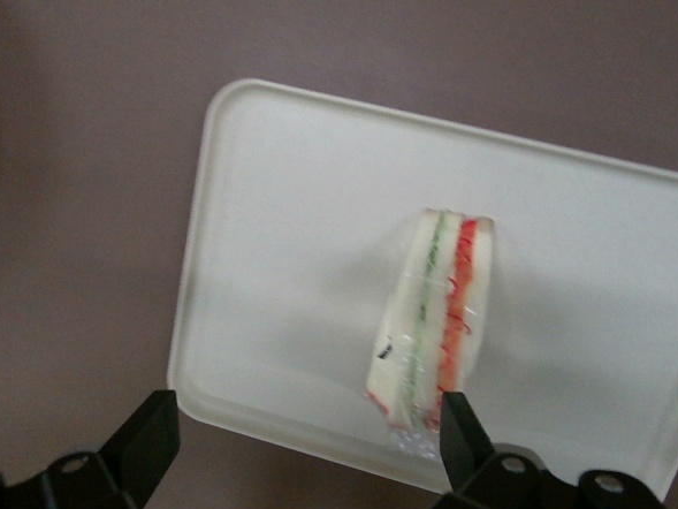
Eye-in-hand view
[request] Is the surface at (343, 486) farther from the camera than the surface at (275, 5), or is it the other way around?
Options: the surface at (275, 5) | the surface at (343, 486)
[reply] the surface at (343, 486)
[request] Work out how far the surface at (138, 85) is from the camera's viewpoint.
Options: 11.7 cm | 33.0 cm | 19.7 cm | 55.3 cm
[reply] 33.0 cm
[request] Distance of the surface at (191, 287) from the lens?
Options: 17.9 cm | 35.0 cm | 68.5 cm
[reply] 35.0 cm
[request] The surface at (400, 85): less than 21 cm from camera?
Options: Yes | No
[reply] No
